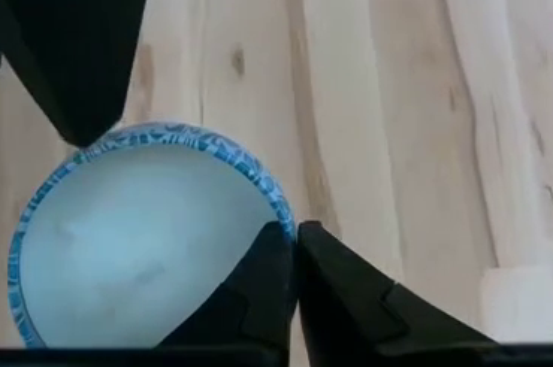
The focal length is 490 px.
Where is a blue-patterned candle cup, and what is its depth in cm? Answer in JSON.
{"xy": [147, 214], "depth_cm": 10.7}
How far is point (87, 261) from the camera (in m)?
0.103
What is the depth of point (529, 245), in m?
0.297
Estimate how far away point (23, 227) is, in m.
0.097
